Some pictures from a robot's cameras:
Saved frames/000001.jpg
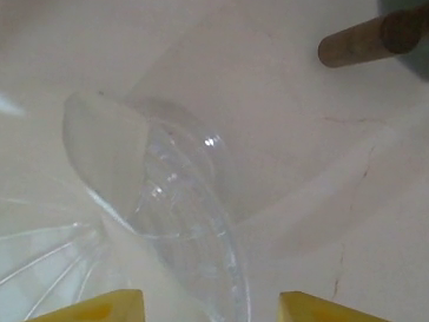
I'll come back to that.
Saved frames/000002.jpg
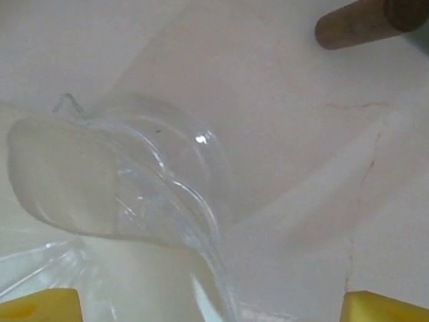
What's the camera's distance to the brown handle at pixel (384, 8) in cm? 17 centimeters.
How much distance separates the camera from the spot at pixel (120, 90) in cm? 27 centimeters.
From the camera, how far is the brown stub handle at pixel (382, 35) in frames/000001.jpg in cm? 20 centimeters.
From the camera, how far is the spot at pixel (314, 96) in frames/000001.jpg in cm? 29 centimeters.
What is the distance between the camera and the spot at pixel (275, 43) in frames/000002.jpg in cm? 27 centimeters.
